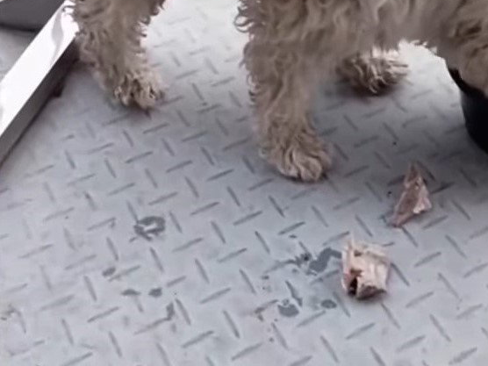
measured distance the brown food scrap at pixel (412, 197) to the spot at pixel (292, 32) (m): 0.2
measured distance the spot at pixel (220, 122) to the spot at pixel (194, 17) (m): 0.2
the brown food scrap at pixel (412, 197) depth estimate (m): 1.7
